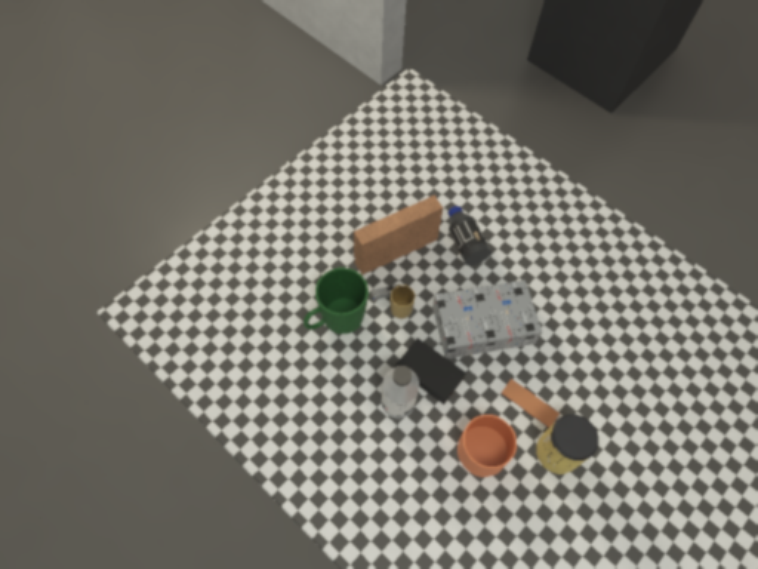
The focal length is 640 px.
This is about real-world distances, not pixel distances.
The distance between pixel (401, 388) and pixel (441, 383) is 0.128 meters.
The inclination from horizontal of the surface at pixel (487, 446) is 0 deg.
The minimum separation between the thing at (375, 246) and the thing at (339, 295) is 0.046 meters.
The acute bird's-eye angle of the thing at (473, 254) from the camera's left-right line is 70 deg.
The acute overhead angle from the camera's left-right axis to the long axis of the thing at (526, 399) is 39 deg.
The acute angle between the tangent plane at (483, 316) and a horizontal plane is 0 deg.
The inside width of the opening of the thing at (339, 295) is 0.086 meters.
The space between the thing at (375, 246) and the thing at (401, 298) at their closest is 0.078 meters.
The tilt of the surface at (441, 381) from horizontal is 0 deg.
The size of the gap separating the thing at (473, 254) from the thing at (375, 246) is 0.022 meters.
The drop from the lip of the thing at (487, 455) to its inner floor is 0.063 meters.
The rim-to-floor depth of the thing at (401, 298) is 0.056 meters.
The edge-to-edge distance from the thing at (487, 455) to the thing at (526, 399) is 0.063 meters.
